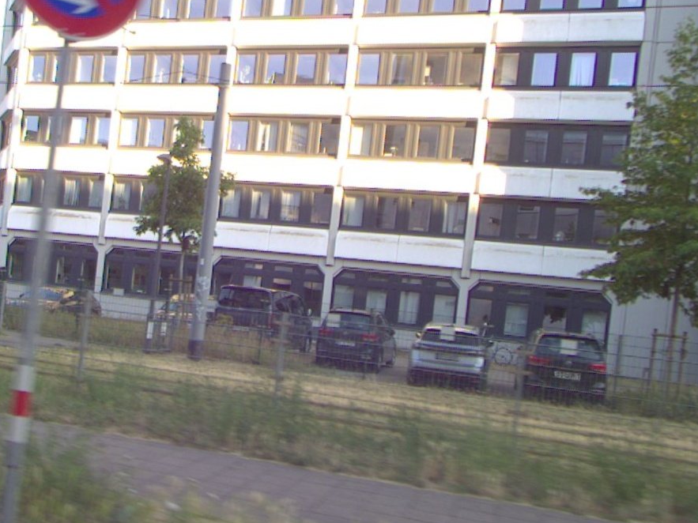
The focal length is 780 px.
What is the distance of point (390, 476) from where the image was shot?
267 inches

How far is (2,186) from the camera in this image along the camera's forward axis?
4265cm

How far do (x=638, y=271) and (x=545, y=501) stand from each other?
12.0m

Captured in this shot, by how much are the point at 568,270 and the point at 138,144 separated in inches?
832

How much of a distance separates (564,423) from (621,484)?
7.02 m

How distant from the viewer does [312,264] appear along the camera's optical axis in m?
36.6

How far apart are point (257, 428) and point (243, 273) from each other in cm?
3051

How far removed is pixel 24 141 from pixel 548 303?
27725 mm

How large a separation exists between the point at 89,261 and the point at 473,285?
1907cm

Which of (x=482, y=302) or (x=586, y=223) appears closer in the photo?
(x=586, y=223)

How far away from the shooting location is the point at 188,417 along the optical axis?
8.19 meters

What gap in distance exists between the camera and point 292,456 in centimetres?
703

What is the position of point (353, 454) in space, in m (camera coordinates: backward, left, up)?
(-7.65, -0.04, -1.82)

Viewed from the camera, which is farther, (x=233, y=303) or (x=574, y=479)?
(x=233, y=303)

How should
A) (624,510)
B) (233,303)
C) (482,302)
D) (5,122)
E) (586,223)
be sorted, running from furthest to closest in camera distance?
(5,122)
(482,302)
(586,223)
(233,303)
(624,510)

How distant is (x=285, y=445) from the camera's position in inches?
296

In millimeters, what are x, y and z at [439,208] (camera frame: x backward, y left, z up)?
(-35997, -3884, 2191)

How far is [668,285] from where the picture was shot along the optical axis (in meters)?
18.6

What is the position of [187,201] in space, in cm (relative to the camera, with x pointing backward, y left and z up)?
(-2095, 438, 157)

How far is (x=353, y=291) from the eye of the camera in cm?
3638

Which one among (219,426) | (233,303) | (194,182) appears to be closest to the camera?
(219,426)

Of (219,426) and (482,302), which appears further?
(482,302)

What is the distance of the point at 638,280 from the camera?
1880cm
